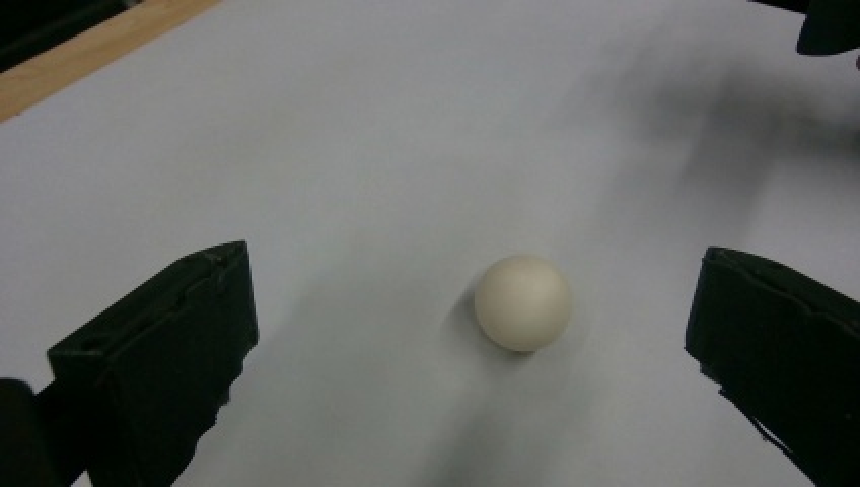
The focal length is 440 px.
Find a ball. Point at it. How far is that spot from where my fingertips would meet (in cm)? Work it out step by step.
Where the fingertips would meet: at (467, 272), depth ≈ 11.4 cm
Ball: at (524, 303), depth ≈ 17.1 cm
Forward = object depth - fingertip depth = 17.1 - 11.4 = 5.7 cm
Right of the fingertips ≈ 2.7 cm
Down from the fingertips ≈ 1.6 cm
Total distance = √(forward² + right² + down²) = √(5.7² + 2.7² + 1.6²) = 6.5 cm
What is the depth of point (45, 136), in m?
0.273
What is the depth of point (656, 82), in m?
0.308
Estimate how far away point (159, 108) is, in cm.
29.0
